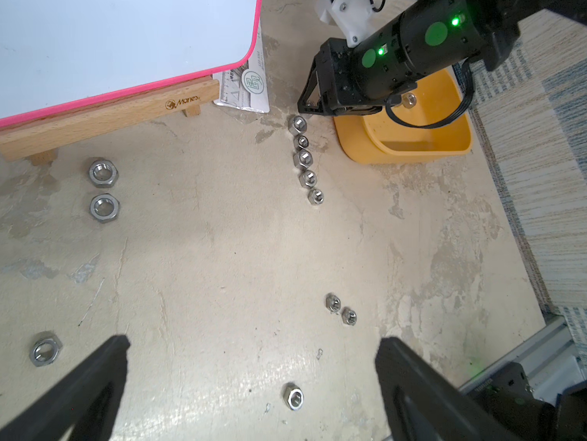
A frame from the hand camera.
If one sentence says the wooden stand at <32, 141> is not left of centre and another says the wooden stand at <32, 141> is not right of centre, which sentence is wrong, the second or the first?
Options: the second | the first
the first
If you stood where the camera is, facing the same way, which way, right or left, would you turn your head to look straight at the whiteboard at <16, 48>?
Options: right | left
left
